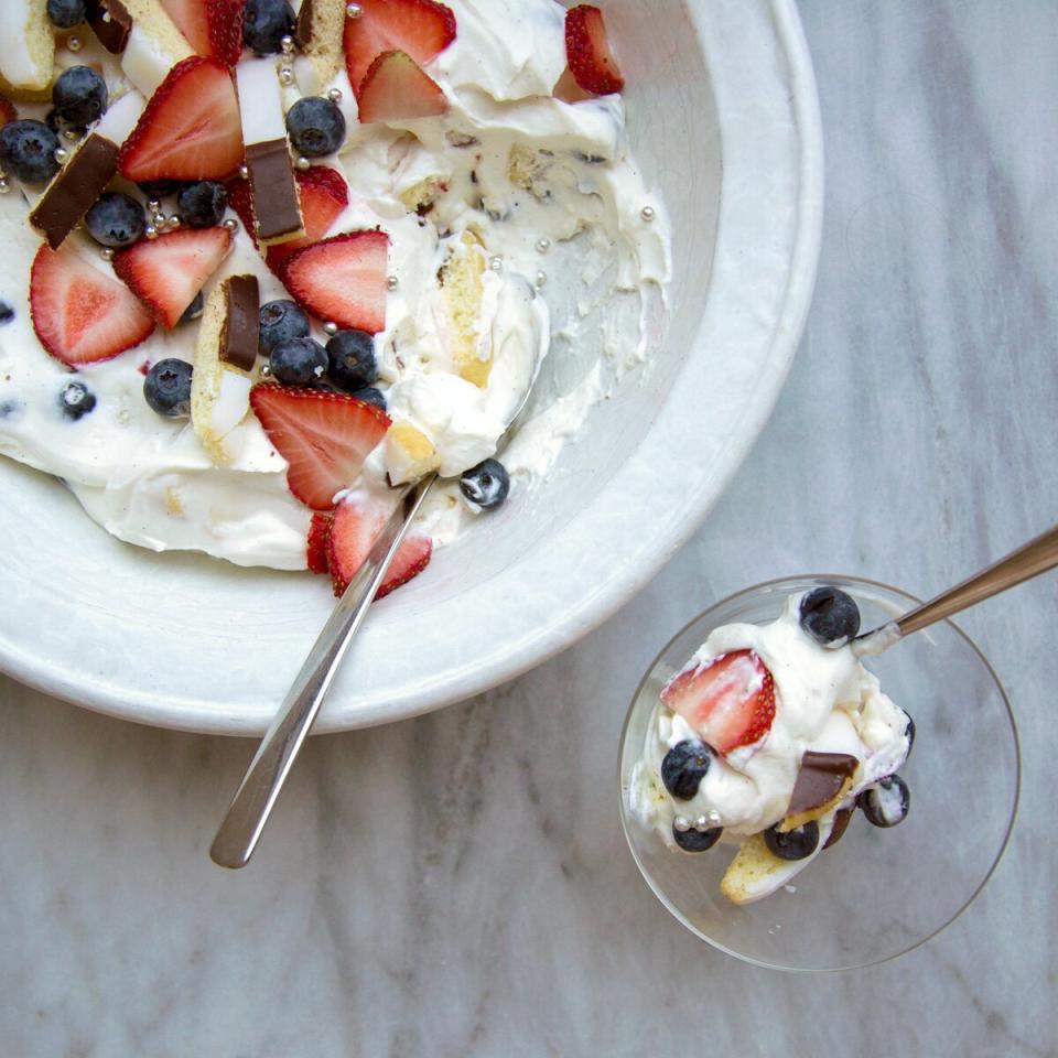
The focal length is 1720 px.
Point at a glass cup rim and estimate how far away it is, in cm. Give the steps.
Location: (826, 580)
Edge pixels: (621, 828), (1011, 709)
Size in pixels = sqrt((1011 - 621)^2 + (828 - 709)^2) = 408 px
Actual size: about 11.6 cm
Distance = focal length * actual size / size in pixels = 1720 * 11.6 / 408 = 48.9 cm
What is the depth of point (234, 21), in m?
0.464
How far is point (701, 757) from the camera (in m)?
0.459
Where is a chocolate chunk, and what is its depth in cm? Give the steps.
Location: (75, 189)
Edge pixels: (43, 235), (108, 140)
Size in pixels = sqrt((108 - 43)^2 + (235 - 140)^2) = 115 px
Actual size: about 3.0 cm
Distance = focal length * actual size / size in pixels = 1720 * 3.0 / 115 = 44.9 cm
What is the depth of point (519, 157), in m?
0.483
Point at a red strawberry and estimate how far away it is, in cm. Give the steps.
Location: (319, 438)
Edge pixels: (259, 385), (358, 473)
Size in pixels = sqrt((358 - 259)^2 + (473 - 385)^2) = 132 px
Actual size: about 3.5 cm
Distance = focal length * actual size / size in pixels = 1720 * 3.5 / 132 = 45.6 cm
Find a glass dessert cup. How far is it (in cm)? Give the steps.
Location: (866, 860)
Edge pixels: (718, 946), (989, 665)
Size in pixels = sqrt((989 - 718)^2 + (946 - 665)^2) = 390 px
Actual size: about 11.3 cm
Distance = focal length * actual size / size in pixels = 1720 * 11.3 / 390 = 49.8 cm
